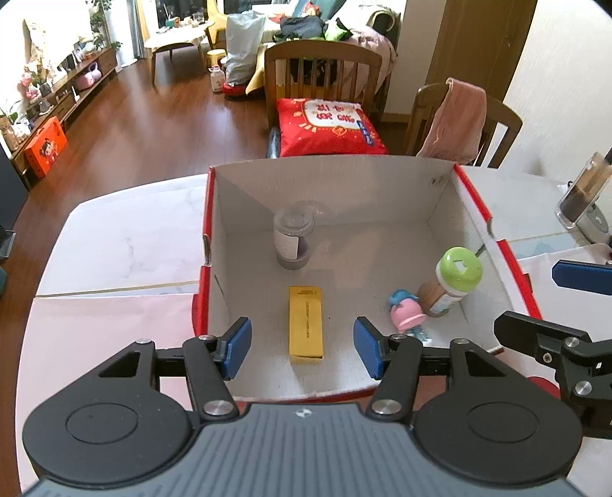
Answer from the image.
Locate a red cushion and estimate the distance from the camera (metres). (328,127), 0.844 m
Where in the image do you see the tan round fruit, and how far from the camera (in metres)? Not in view.
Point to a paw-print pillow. No paw-print pillow in view.
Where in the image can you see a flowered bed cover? Not in this picture.
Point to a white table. (126,237)
